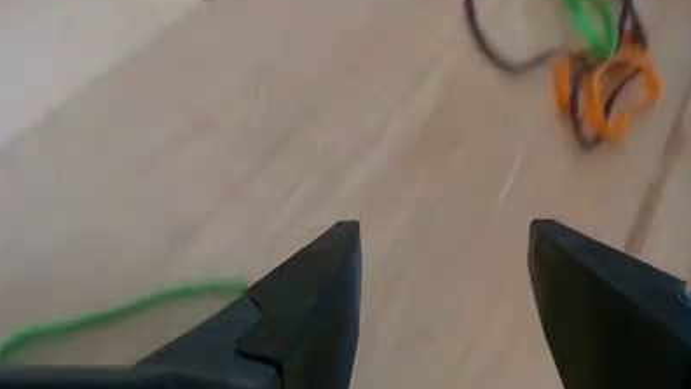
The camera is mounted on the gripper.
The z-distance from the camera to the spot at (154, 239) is 150 mm.
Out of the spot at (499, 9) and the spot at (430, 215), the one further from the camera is the spot at (499, 9).
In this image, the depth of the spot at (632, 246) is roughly 250 mm.
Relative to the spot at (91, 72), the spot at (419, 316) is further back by 38 mm.
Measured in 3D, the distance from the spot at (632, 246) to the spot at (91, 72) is 228 mm.
